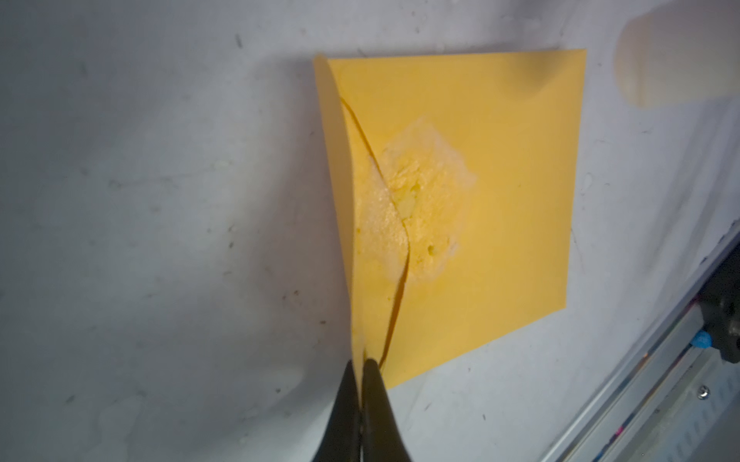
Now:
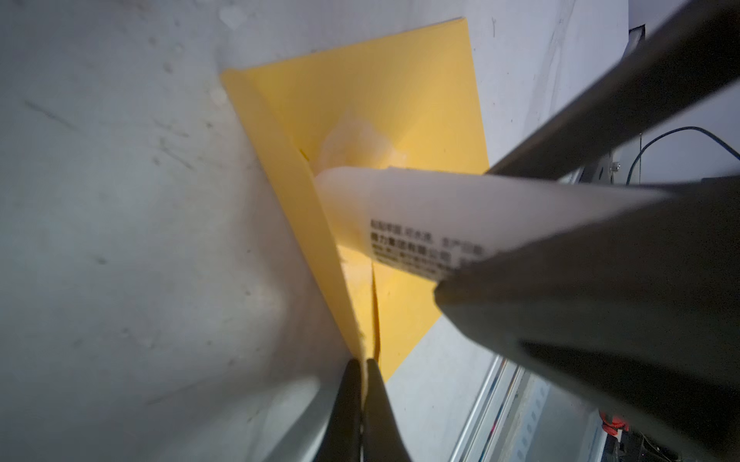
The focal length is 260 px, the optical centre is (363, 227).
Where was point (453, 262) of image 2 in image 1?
moved
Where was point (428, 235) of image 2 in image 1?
moved
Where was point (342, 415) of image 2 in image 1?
on the gripper
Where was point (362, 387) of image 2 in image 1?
on the gripper
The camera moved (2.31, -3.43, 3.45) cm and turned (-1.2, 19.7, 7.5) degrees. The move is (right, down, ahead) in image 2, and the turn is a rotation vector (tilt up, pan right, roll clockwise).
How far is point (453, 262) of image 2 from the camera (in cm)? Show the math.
Match in image 1: it moved, so can't triangulate
Estimated depth ≈ 5.2 cm
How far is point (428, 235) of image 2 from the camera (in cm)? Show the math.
Match in image 1: it moved, so can't triangulate
Estimated depth ≈ 5.4 cm
